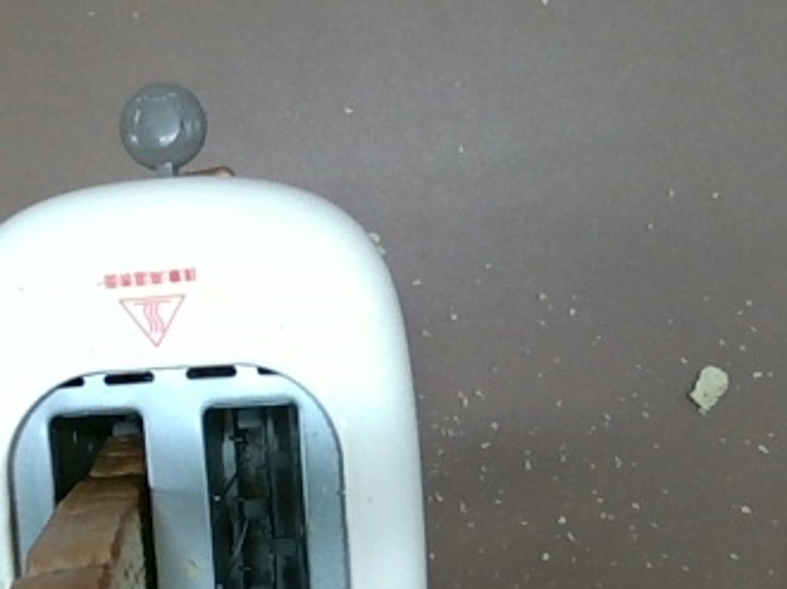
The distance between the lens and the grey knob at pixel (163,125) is 25.4 cm.
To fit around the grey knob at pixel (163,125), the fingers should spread 2.4 cm.
